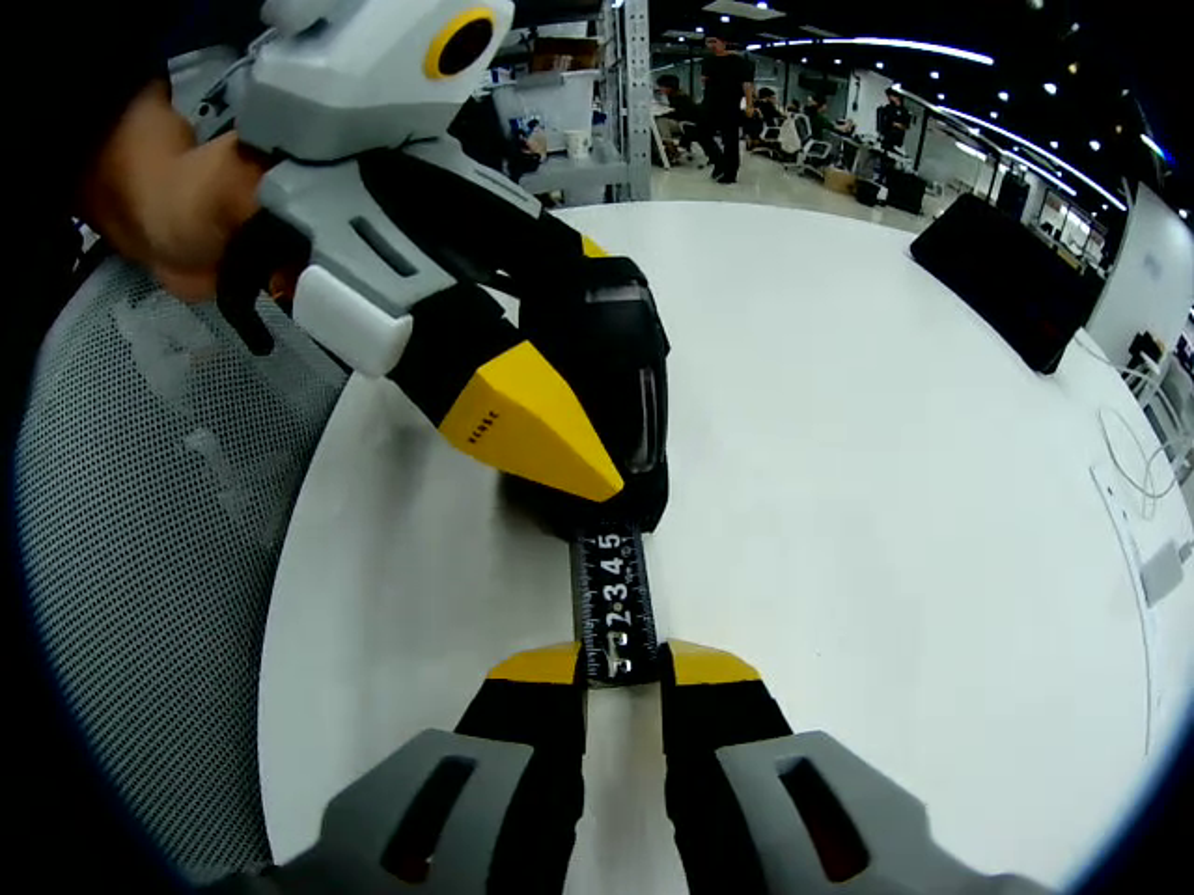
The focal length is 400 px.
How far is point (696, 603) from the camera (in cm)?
13.3
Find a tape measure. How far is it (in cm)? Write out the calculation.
Location: (610, 592)
Edges: (576, 611), (650, 600)
Span in the image = √((650 − 576)² + (611 − 600)²) = 75 px
Real span ≈ 2.3 cm
Depth = focal length × real span / span in the image = 400 × 2.3 / 75 = 12.3 cm
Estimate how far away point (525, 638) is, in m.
0.128
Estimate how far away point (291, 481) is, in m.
0.187
